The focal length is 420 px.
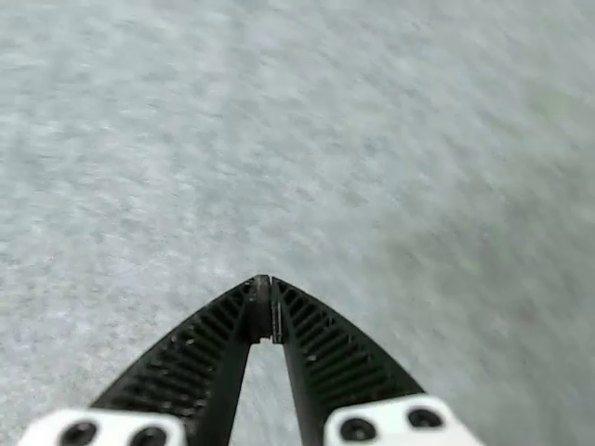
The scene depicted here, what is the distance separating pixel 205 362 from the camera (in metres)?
0.093

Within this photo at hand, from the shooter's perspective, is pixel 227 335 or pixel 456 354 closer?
pixel 227 335

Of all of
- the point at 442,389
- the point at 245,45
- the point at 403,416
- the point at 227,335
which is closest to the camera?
the point at 403,416

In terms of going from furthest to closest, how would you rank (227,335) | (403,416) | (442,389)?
1. (442,389)
2. (227,335)
3. (403,416)

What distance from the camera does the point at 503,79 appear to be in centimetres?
25.9

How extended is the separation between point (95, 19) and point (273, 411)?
0.896ft

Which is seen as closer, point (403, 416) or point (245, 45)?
point (403, 416)

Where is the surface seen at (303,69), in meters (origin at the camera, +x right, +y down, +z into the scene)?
(0.011, -0.095, 0.269)

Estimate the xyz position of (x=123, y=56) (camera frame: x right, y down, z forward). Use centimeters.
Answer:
(-10.7, -10.7, 27.8)

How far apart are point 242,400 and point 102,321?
0.096 m

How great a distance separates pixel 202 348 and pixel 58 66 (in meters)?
0.261

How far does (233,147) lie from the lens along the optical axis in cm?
26.5

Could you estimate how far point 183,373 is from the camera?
90 mm

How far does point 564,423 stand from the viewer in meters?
0.228

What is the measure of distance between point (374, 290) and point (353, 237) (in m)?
0.033

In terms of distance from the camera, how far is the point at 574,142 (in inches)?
9.88

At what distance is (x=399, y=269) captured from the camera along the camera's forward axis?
0.813 ft

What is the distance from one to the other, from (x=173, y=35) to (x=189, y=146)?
7.6 cm

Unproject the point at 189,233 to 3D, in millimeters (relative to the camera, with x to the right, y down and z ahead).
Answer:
(-60, 9, 259)

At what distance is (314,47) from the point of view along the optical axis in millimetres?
270

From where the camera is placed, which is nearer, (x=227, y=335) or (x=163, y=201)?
(x=227, y=335)

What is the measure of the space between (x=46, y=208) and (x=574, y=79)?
33.5 centimetres

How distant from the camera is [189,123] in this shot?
0.269m
